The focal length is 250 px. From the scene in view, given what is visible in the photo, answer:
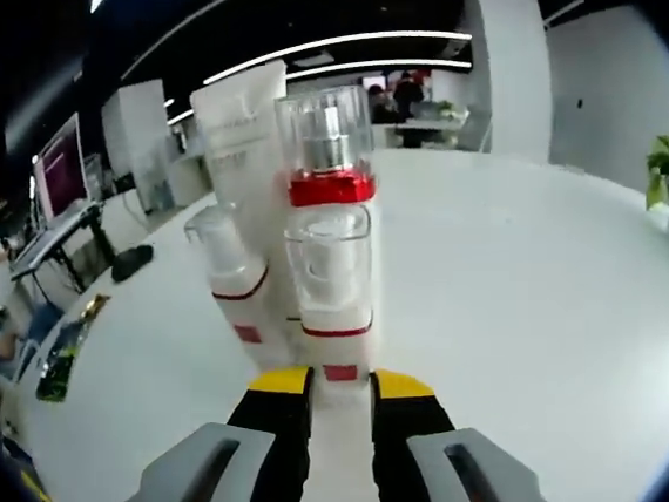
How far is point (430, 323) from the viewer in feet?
0.618

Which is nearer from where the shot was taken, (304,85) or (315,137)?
(315,137)

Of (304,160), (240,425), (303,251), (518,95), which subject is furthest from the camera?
(518,95)

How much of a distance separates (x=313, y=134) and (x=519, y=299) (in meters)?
0.226

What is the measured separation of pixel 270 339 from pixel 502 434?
16.0 centimetres

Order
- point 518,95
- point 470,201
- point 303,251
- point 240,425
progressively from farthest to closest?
1. point 518,95
2. point 470,201
3. point 303,251
4. point 240,425

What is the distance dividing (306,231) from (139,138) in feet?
14.454

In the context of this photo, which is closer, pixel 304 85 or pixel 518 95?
pixel 518 95

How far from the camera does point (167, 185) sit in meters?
2.977

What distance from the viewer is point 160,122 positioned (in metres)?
2.876

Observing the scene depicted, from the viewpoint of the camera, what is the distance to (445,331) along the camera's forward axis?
7.00 inches

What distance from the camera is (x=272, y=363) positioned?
145 millimetres

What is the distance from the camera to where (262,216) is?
12.3 centimetres

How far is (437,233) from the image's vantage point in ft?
1.000

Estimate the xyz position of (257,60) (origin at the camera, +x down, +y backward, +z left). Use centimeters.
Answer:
(-331.6, -322.3, 134.1)

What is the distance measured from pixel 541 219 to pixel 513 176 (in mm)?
271

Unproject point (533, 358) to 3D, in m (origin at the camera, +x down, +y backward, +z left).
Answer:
(0.083, -0.133, -0.154)

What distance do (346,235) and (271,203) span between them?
5.7 centimetres

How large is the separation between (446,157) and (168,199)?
3.732 meters

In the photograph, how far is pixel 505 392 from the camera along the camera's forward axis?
4.72 inches

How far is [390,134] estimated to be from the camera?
2053 mm

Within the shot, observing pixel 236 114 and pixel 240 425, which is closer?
pixel 240 425

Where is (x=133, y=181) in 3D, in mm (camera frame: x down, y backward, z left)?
(-1137, -2900, 3227)
